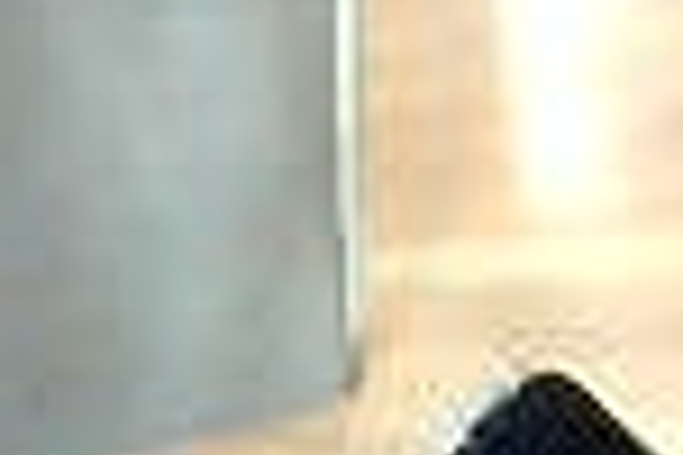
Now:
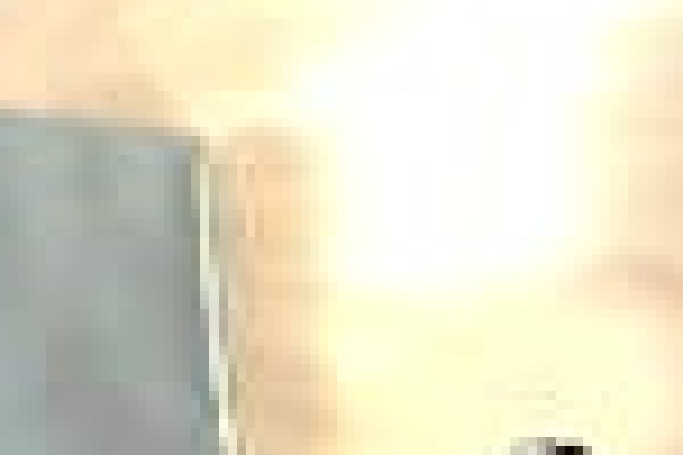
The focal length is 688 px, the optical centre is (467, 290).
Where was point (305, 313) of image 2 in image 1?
out of view
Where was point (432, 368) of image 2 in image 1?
out of view
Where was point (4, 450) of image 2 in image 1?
out of view
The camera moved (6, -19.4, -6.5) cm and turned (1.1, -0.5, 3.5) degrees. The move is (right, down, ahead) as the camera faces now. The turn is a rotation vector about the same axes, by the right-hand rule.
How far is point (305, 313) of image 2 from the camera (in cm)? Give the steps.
In image 1: out of view, so can't triangulate
Estimated depth ≈ 28.4 cm
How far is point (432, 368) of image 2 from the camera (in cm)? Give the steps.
In image 1: out of view, so can't triangulate
Estimated depth ≈ 25.2 cm
